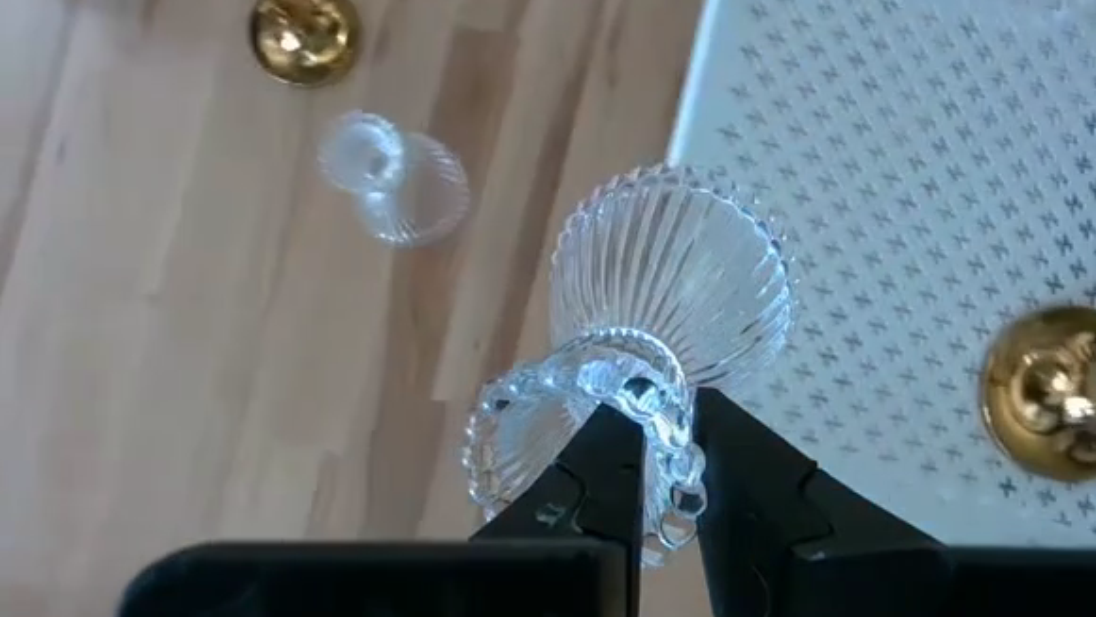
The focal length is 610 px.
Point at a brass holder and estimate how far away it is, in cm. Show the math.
Pixel: (304, 14)
Edge pixels: (249, 33), (359, 33)
Size in pixels = 359 − 249 = 110 px
Physical size ≈ 6.7 cm
Depth = focal length × physical size ÷ size in pixels = 610 × 6.7 ÷ 110 = 37.2 cm
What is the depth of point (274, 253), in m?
0.38
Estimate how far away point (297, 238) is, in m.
0.38
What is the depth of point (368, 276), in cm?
38.0
